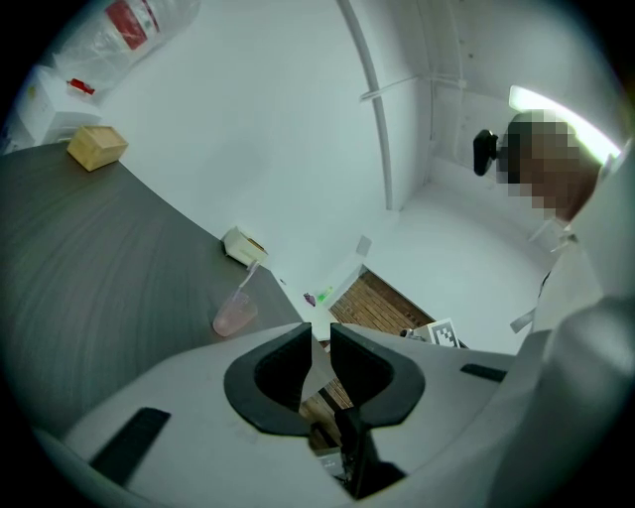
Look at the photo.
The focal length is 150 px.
Q1. From where this photo was taken, how far away is the spot at <273, 244>? Reply in plain English.
A1. Measured from the camera, the spot at <273, 244> is 37.3 in away.

Q2. Need to know how much deeper the spot at <338, 175> is than the spot at <314, 115>. Reply in plain English.
A2. Along the optical axis, the spot at <338, 175> lies beyond the spot at <314, 115> by 13.2 in.

Q3. Depth-wise, the spot at <330, 292> or the spot at <204, 249>: which comes first? Reply in plain English.
A3. Of the spot at <330, 292> and the spot at <204, 249>, the camera is closer to the spot at <204, 249>.

Q4. In this picture, how far from the camera is the spot at <350, 175>? Reply in plain English.
A4. The depth of the spot at <350, 175> is 40.1 in.

Q5. Distance of the spot at <188, 323> from the lens? Reply in plain English.
A5. The range from the camera to the spot at <188, 323> is 9.2 in.

Q6. Give the 3D distance separating the spot at <273, 244> and the spot at <330, 292>. Reply in plain English.
A6. The straight-line distance between the spot at <273, 244> and the spot at <330, 292> is 35.0 in.

